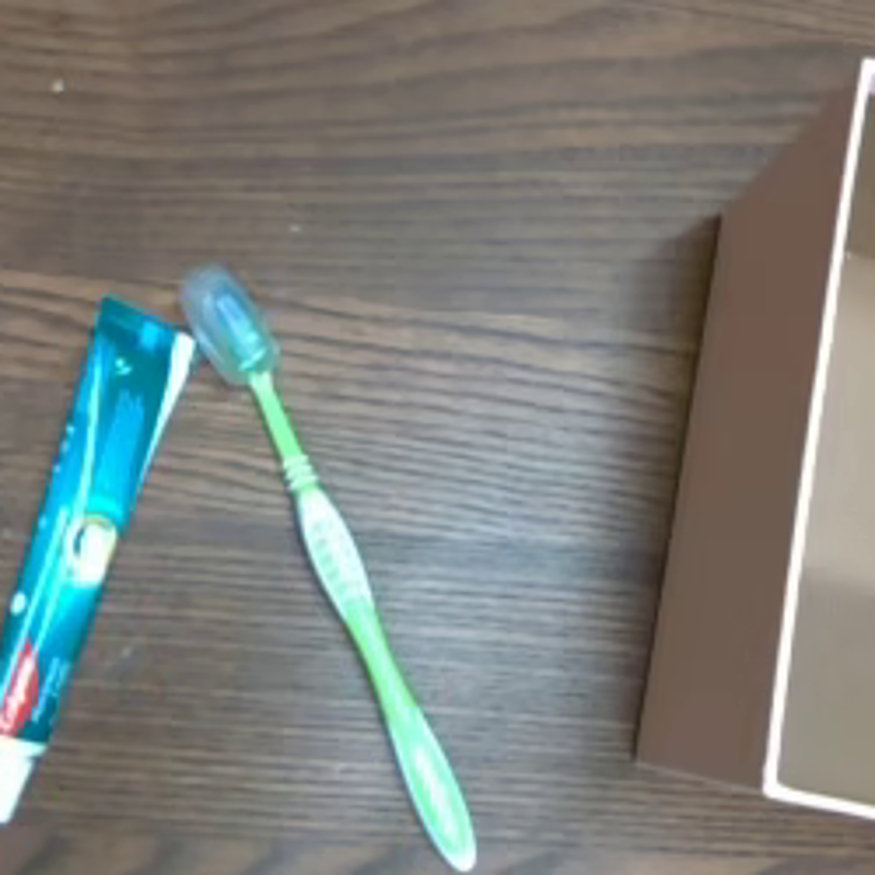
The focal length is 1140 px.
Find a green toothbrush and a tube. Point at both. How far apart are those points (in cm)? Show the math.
Green toothbrush: at (239, 348), depth ≈ 32.7 cm
Tube: at (138, 351), depth ≈ 32.7 cm
Gap in the image plane ≈ 2.9 cm
Depth gap = 32.7 − 32.7 = 0.0 cm
Total distance = √(gap in the image plane² + depth gap²) = √(2.9² + 0.0²) = 2.9 cm
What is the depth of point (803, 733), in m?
0.354
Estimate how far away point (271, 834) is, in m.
0.321
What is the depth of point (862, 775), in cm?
35.5
